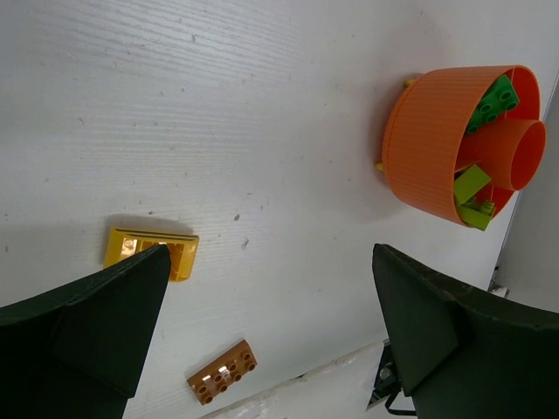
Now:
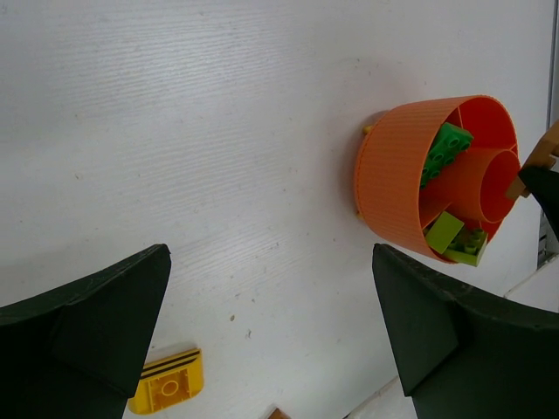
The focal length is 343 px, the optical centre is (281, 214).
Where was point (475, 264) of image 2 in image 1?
[483, 230]
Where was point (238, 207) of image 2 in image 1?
[281, 99]
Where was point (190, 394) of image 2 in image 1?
[177, 277]
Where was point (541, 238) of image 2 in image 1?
[495, 268]
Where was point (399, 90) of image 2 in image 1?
[442, 62]
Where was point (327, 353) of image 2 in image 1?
[307, 298]
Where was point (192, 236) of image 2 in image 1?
[230, 107]
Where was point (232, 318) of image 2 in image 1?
[237, 217]
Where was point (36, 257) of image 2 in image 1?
[67, 43]
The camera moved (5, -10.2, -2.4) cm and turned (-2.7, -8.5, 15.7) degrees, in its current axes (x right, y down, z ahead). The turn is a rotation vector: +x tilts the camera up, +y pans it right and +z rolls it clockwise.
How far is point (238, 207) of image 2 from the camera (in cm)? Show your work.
In image 1: (281, 99)
Lens distortion: small
Without the rotation = (281, 99) rotated by (2.7, 8.5, -15.7) degrees = (298, 78)
Shift in y = 78 - 207 = -129 px
Pixels from centre = 78 - 214 = -136 px
Depth = (focal length * move down - pixels from centre * move ahead) / shift = (343 * (-10.2) - (-136) * (-2.4)) / (-129) = (-3498.6 - 326.4) / (-129) = -3825 / (-129) = 29.7 cm
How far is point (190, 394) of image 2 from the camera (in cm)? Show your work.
In image 1: (177, 277)
Lens distortion: small
Without the rotation = (177, 277) rotated by (2.7, 8.5, -15.7) degrees = (248, 277)
Shift in y = 277 - 394 = -117 px
Pixels from centre = 277 - 214 = 63 px
Depth = (focal length * move down - pixels from centre * move ahead) / shift = (343 * (-10.2) - 63 * (-2.4)) / (-117) = (-3498.6 - (-151.2)) / (-117) = -3347.4 / (-117) = 28.6 cm
